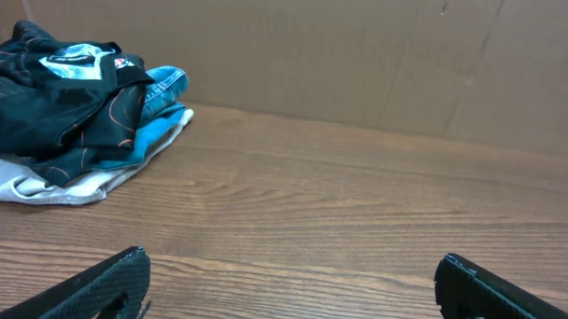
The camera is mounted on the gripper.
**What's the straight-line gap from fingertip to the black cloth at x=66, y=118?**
~33.1 centimetres

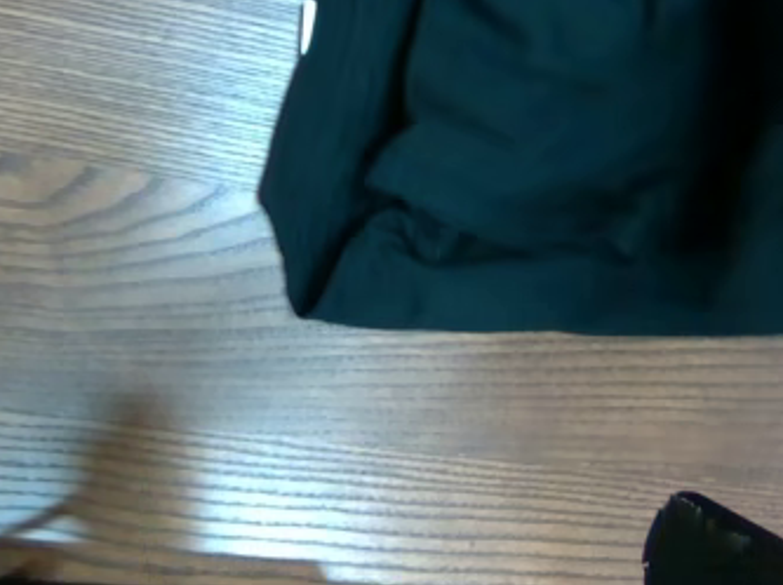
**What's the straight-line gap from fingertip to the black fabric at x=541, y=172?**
~31.5 centimetres

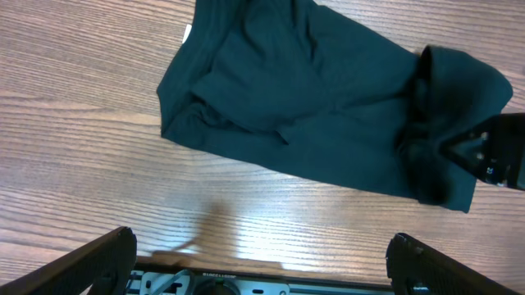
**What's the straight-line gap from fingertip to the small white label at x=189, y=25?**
~33.5 centimetres

